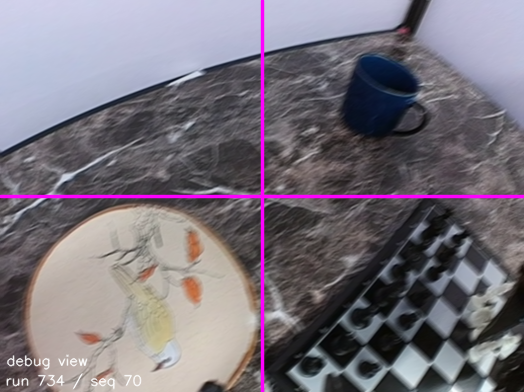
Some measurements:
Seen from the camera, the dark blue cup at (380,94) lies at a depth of 14.9 inches.
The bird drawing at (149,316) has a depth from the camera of 10.3 inches.
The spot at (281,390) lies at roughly 9.4 inches from the camera.
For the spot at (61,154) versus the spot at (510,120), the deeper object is the spot at (510,120).
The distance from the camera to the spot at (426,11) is 27.2 inches.
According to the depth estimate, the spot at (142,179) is 14.0 inches from the camera.
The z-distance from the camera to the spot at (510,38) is 21.0 inches.
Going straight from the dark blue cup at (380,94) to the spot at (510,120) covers 16.2 inches.
